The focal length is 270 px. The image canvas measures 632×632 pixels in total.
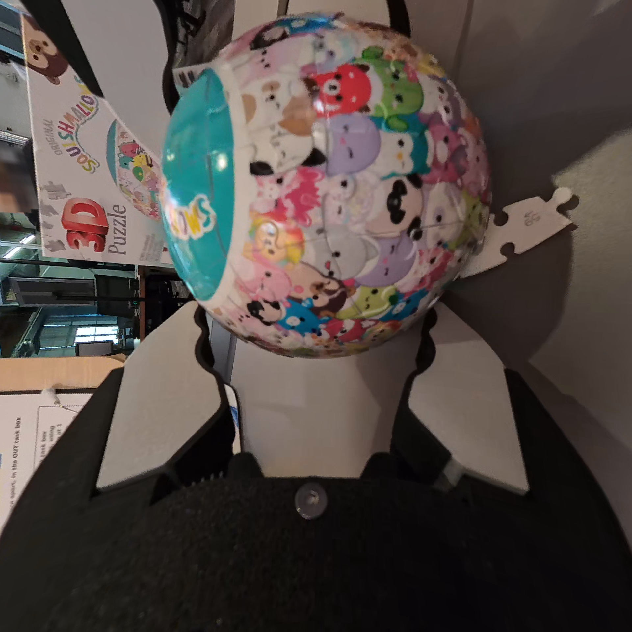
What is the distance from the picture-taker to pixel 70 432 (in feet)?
0.21

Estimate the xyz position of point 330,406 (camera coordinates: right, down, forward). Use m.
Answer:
(0.012, 0.071, 0.208)

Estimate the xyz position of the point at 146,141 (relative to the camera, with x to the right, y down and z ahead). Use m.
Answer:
(-0.071, -0.073, 0.111)

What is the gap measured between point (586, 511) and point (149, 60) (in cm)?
16.8

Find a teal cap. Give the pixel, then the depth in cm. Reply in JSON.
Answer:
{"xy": [201, 174], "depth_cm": 6.8}

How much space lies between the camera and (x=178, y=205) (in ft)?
0.24

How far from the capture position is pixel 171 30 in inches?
3.30

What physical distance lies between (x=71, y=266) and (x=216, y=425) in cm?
388.1

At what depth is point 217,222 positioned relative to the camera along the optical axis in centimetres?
6.9

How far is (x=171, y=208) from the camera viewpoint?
0.256 ft

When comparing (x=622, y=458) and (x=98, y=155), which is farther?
(x=98, y=155)

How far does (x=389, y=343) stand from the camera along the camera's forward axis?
162 mm

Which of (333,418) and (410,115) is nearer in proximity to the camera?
(410,115)

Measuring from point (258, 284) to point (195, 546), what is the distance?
55mm

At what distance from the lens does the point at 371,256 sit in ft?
0.22

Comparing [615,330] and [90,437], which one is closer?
[90,437]

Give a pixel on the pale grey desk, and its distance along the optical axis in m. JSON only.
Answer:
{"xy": [581, 102], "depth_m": 0.094}

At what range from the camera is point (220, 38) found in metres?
2.51

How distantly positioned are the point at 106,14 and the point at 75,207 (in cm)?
25.5
